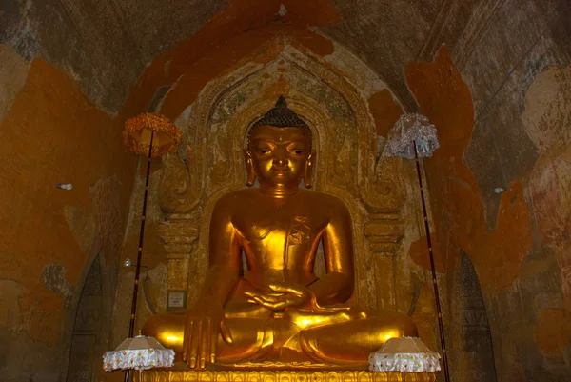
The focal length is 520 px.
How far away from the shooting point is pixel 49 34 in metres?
3.80

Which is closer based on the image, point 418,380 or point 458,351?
point 418,380

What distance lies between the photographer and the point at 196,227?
5.32 meters

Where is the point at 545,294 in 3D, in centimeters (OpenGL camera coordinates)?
(191, -76, -382)

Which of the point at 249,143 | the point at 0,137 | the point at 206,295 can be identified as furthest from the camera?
the point at 249,143

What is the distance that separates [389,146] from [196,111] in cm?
221

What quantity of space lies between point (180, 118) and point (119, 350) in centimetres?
325

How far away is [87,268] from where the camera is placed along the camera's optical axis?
4699mm

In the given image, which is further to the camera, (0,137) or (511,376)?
(511,376)

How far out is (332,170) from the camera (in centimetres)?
573

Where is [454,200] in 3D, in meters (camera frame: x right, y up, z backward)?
(1.68, -0.09, -5.16)

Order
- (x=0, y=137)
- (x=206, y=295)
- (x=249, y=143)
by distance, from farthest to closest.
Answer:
(x=249, y=143), (x=206, y=295), (x=0, y=137)

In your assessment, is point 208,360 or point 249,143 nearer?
point 208,360

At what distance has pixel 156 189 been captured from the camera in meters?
5.61

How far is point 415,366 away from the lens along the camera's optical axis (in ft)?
10.0

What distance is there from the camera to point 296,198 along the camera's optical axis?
17.0ft

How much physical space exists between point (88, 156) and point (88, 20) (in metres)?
1.16

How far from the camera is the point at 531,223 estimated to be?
397 centimetres

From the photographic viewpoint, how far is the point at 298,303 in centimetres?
418

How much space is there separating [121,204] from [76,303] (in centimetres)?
117

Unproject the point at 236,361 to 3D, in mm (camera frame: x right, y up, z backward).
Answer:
(-353, -1226, -3742)

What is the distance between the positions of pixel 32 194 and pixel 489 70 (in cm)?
368

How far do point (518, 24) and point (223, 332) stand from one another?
10.1 ft
